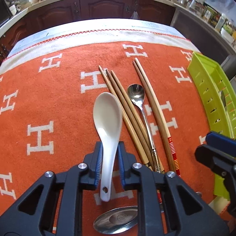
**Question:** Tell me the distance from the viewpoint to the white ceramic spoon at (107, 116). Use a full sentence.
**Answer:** From the viewpoint of this photo, the white ceramic spoon at (107, 116) is 13.0 cm away.

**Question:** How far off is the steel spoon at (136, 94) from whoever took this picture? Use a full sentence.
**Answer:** The camera is separated from the steel spoon at (136, 94) by 15.2 cm.

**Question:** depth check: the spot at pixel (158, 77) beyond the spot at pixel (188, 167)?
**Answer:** yes

